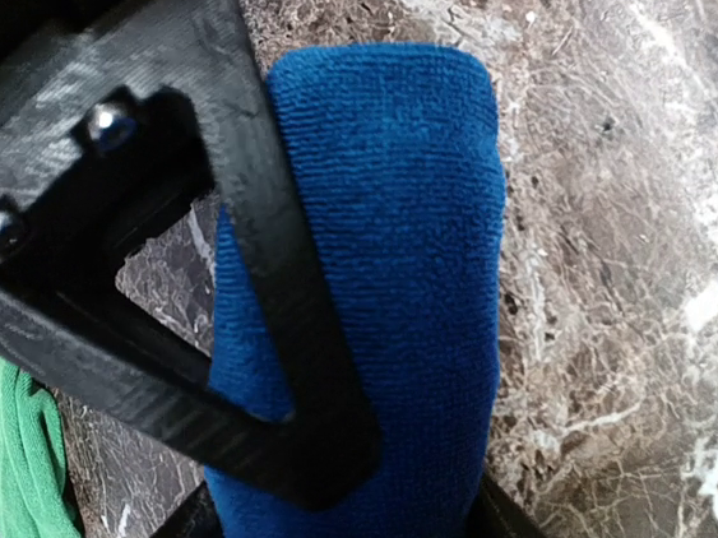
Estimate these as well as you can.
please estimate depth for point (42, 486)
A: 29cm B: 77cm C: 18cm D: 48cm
C

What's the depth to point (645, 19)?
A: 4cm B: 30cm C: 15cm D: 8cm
D

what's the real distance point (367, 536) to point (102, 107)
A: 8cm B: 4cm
A

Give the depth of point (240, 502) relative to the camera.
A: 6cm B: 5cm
A

